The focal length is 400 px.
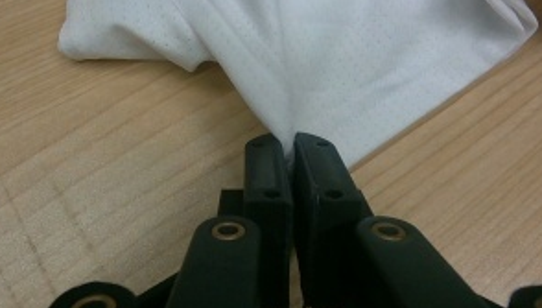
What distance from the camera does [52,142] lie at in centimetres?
11.3

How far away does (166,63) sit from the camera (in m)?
0.124

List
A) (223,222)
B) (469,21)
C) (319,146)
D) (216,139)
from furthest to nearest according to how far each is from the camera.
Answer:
(469,21) → (216,139) → (319,146) → (223,222)

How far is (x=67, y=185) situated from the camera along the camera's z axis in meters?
0.108

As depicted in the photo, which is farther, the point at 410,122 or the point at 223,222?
the point at 410,122

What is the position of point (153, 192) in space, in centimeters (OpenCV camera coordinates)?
(-3.3, 1.1, 11.0)

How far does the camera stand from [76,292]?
5.9 cm

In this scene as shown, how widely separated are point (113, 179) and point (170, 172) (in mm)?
16

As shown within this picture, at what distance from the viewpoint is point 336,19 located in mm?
129

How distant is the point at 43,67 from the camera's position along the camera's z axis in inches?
4.84

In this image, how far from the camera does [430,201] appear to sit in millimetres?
117

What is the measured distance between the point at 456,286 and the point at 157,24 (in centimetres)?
9.5

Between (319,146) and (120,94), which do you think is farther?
(120,94)

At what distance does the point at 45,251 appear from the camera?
3.95 inches

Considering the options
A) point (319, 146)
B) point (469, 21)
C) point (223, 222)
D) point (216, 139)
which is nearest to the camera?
point (223, 222)

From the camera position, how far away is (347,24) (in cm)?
13.0

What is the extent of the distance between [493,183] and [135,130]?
0.352ft

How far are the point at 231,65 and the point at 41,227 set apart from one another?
0.067 m

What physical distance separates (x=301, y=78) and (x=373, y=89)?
2.2 centimetres

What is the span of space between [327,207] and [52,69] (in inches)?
3.93

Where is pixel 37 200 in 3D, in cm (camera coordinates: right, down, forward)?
(-6.4, 1.3, 10.6)

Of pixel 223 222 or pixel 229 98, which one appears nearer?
pixel 223 222

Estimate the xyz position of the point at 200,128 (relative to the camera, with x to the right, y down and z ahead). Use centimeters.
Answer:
(-2.2, -0.8, 12.0)
